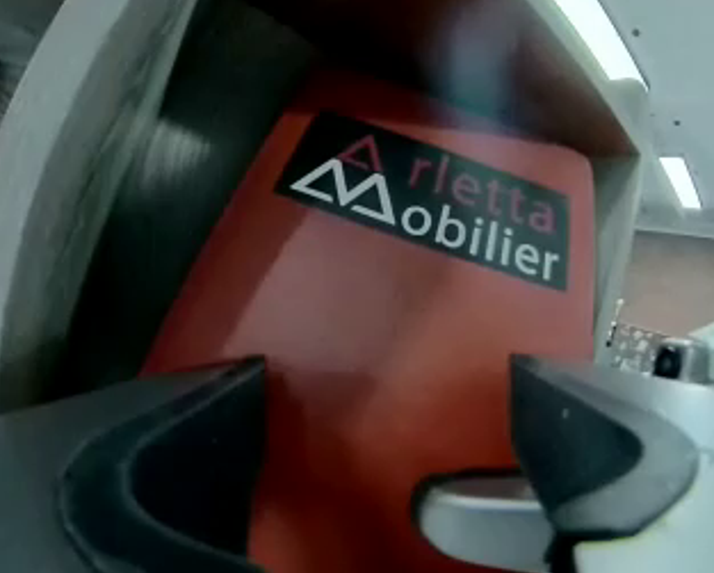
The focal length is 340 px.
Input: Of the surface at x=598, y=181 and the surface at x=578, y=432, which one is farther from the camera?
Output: surface at x=598, y=181
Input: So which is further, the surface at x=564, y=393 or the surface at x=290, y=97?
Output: surface at x=290, y=97
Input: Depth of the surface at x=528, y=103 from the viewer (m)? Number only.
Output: 0.161
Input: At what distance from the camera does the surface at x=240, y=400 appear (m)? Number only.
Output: 0.115
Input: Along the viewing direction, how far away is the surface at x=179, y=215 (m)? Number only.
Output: 0.178
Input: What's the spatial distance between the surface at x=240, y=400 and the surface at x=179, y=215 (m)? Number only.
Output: 0.114
